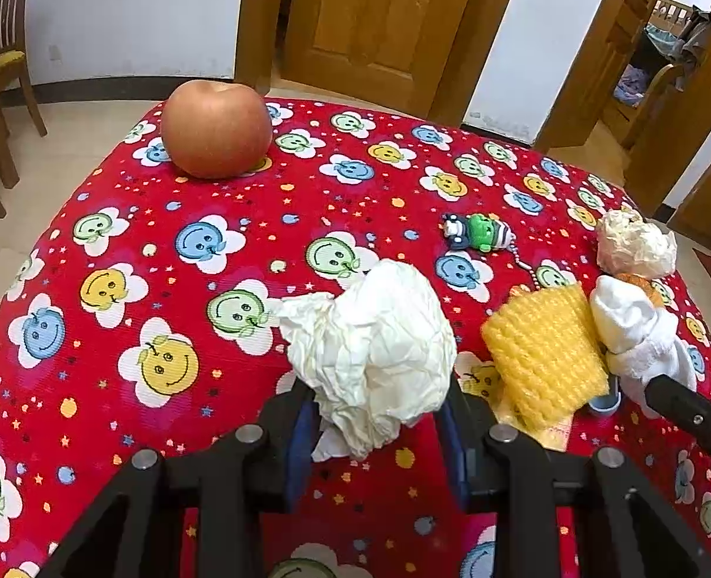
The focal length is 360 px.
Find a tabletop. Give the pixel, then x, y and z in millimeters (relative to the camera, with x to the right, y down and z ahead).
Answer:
(110,213), at (-152, -44, 182)

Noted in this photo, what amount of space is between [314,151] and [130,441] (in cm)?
22.6

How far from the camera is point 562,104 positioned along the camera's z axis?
1.207 metres

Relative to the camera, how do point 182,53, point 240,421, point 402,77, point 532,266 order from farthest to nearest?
point 402,77
point 182,53
point 532,266
point 240,421

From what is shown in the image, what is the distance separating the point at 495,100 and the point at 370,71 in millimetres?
590

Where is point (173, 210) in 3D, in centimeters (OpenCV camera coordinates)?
(-10.9, -4.5, 19.3)

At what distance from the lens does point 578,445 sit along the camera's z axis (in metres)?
0.145

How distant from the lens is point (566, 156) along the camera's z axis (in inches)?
68.06

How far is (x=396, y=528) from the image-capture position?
0.117 m

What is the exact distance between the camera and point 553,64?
1.072 m

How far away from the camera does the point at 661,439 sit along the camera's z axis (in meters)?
0.150

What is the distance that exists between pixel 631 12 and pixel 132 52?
2.510m

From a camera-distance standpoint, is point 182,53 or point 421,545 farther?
point 182,53

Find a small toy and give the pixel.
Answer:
(477, 232)

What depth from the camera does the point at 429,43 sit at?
4.158ft

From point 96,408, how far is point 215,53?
153.5 cm

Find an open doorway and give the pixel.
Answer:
[674, 43]

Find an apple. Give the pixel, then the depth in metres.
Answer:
(217, 128), 0.190 metres

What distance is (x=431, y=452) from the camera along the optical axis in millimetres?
139

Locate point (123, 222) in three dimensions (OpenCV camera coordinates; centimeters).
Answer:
(-13.8, -3.7, 17.9)

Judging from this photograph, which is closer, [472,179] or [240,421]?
[240,421]
